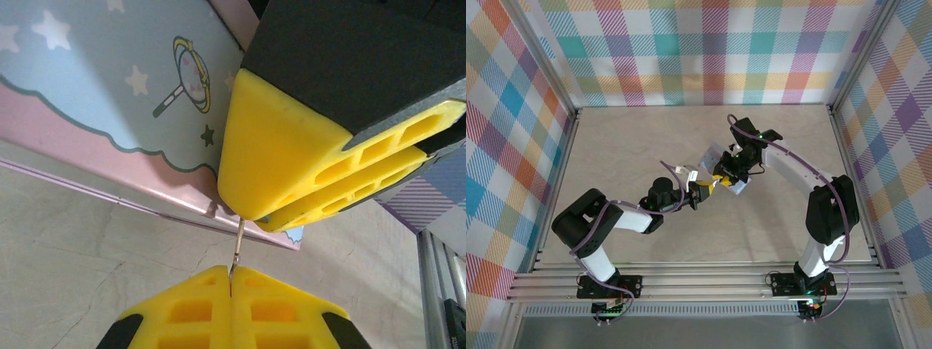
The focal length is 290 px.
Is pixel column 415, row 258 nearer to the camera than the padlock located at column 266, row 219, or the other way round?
padlock located at column 266, row 219
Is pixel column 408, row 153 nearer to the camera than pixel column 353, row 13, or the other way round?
pixel column 353, row 13
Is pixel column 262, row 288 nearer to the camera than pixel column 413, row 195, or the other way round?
pixel column 262, row 288
